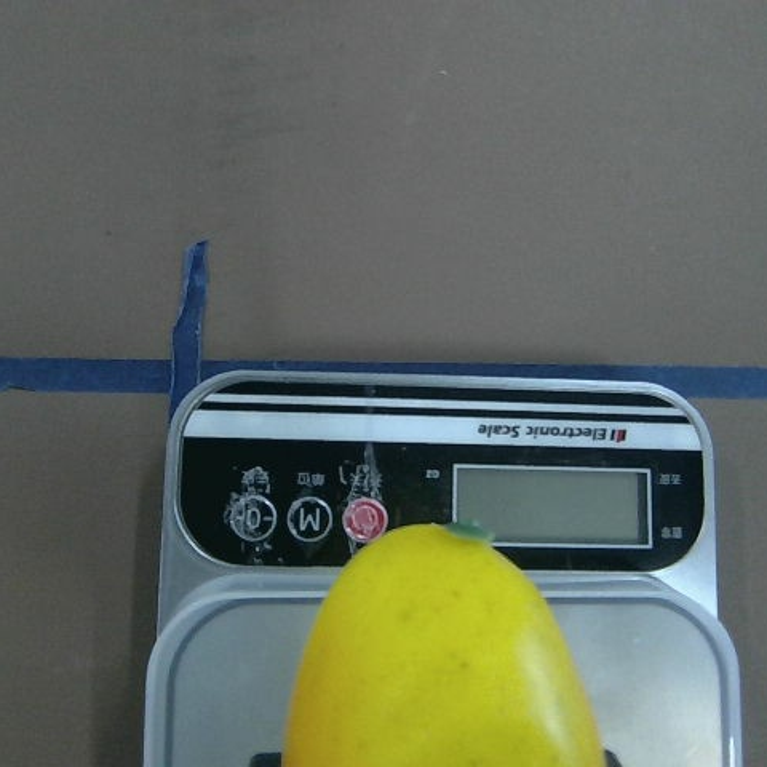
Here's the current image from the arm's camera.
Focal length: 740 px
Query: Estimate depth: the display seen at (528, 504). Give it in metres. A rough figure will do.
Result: Somewhere near 0.20 metres.
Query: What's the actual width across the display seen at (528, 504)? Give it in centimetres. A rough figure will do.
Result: 2 centimetres
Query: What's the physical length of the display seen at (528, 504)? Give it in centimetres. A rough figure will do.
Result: Around 5 centimetres, longest side.
